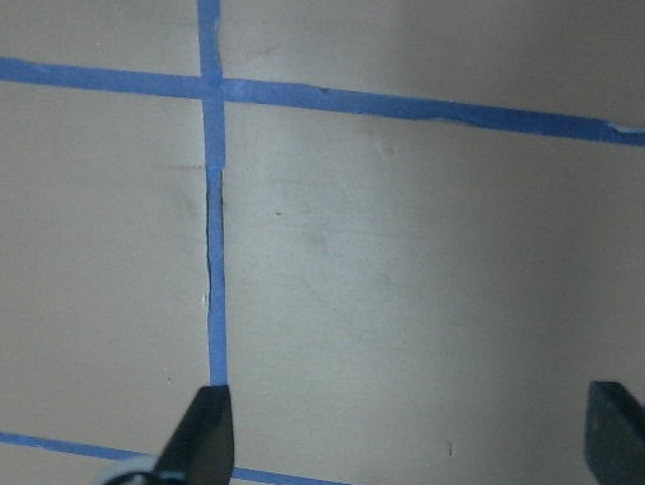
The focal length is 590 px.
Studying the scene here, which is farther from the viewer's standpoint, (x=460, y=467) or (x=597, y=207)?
(x=460, y=467)

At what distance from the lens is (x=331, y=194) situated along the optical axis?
0.283 meters

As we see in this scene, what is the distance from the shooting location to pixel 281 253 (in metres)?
0.301

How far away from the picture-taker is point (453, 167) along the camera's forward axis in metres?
0.268

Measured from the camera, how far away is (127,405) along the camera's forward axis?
36.3 cm

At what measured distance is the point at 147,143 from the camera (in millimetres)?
288

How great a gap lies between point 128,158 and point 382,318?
5.86 inches

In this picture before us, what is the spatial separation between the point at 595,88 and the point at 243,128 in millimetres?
156

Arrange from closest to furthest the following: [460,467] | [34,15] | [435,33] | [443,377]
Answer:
1. [435,33]
2. [34,15]
3. [443,377]
4. [460,467]

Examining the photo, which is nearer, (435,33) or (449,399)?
(435,33)

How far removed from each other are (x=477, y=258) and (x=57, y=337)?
0.240 metres

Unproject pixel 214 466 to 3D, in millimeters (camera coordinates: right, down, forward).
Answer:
(-23, 48, 128)

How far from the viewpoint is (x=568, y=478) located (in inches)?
13.08

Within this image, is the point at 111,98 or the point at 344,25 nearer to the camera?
the point at 344,25

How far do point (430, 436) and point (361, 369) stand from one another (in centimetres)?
6.0

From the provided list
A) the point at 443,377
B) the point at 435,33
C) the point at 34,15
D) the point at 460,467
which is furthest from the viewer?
the point at 460,467

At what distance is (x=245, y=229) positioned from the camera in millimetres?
299

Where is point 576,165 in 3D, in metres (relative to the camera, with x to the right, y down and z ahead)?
(0.113, -0.035, 0.258)

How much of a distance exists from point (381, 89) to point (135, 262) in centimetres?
15.7

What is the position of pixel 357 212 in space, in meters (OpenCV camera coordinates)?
(0.017, -0.015, 0.285)

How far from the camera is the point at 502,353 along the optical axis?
30.4cm

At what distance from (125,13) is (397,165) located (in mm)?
135

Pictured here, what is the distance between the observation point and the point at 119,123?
0.940 feet
